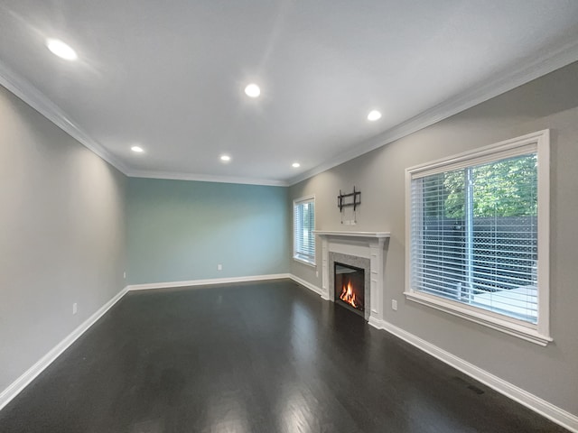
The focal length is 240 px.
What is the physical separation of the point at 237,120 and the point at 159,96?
0.81 meters

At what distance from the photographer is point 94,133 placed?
312 cm

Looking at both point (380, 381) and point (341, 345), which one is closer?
point (380, 381)

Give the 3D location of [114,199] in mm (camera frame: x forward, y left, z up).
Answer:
(4324, 3159, 302)

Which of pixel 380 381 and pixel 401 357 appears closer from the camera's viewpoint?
pixel 380 381

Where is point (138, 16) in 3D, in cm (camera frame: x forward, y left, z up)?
(137, 86, 115)

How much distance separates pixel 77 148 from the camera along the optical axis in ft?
9.82

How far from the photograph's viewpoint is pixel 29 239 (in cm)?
214

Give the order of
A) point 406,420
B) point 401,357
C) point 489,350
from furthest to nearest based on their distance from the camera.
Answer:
point 401,357 → point 489,350 → point 406,420

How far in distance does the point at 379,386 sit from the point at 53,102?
403 centimetres

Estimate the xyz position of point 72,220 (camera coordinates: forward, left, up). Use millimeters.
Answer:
(2871, 2596, -49)

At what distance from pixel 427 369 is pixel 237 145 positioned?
3552mm

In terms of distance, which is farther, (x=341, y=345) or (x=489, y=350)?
(x=341, y=345)

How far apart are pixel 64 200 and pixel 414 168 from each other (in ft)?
13.2

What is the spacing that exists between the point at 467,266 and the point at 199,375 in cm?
275

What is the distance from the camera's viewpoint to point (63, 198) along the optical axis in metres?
2.68

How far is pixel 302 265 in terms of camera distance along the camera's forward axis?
18.5 ft

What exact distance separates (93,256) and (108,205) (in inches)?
40.4

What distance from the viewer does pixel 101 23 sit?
4.66ft

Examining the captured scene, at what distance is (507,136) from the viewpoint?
6.51ft

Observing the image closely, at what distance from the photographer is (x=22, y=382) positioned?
2021 mm

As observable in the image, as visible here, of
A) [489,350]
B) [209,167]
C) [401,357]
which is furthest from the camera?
[209,167]

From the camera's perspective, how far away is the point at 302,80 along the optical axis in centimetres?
201
